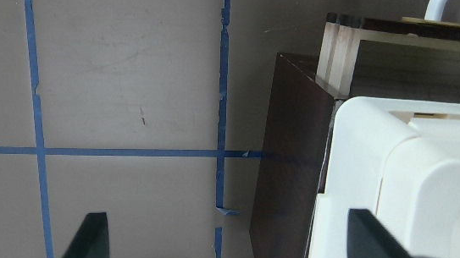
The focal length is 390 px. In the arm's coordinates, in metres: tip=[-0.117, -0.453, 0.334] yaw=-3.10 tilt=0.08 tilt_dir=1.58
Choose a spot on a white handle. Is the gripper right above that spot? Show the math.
White handle: at (435, 7)
Going straight down, the gripper lands at: (207, 73)
Offset right in the picture ≈ 0.248 m
Offset up in the picture ≈ 0.079 m
Picture right, in the arm's axes = (cos(yaw), sin(yaw)) = (cos(-3.10), sin(-3.10)) = (-0.999, -0.042)
Picture up, in the arm's axes = (-sin(yaw), cos(yaw)) = (0.042, -0.999)
Move = offset right × picture right + offset up × picture up = 0.248 × (-0.999, -0.042) + 0.079 × (0.042, -0.999) = (-0.244, -0.089) m
Target = tip + move = (-0.117, -0.453) + (-0.244, -0.089) = (-0.361, -0.542) m
Distance to move = √((-0.244)² + (-0.089)²) = 0.260 m
Lined up (within 0.02 m)? 0.260 ≥ 0.02, so no
